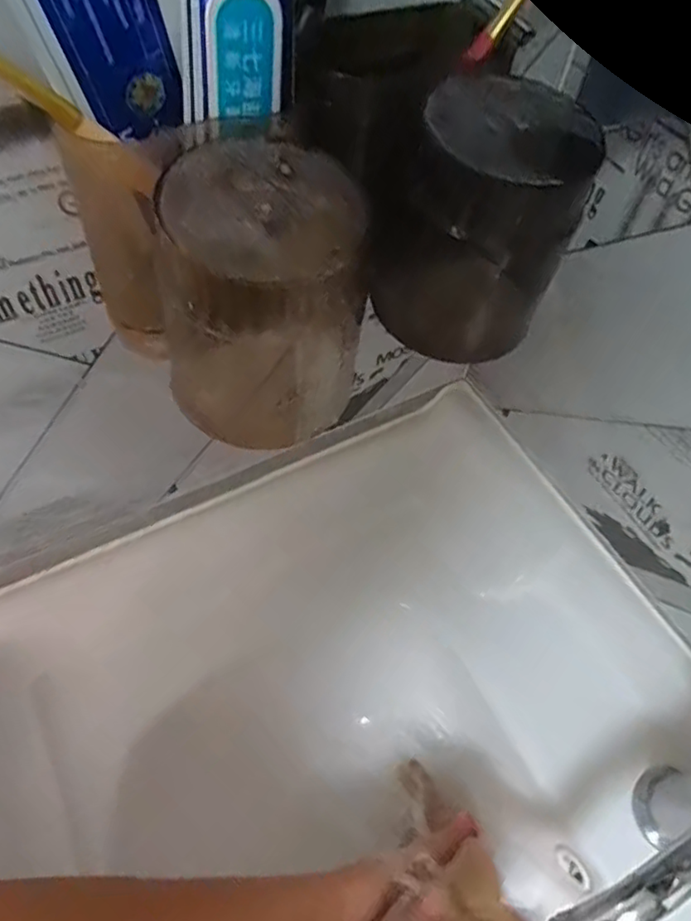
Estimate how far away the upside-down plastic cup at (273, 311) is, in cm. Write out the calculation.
Opposite edges: (259, 135), (259, 450)
Physical size ≈ 11.9 cm
Size in pixels = 450 - 135 = 315 px
Focal length ≈ 620 px
Distance from the camera = focal length × physical size / size in pixels = 620 × 11.9 / 315 = 23.4 cm
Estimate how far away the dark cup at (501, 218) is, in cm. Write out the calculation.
Opposite edges: (538, 81), (413, 351)
Physical size ≈ 12.9 cm
Size in pixels = √((538 - 413)² + (351 - 81)²) = 298 px
Distance from the camera = focal length × physical size / size in pixels = 620 × 12.9 / 298 = 26.8 cm
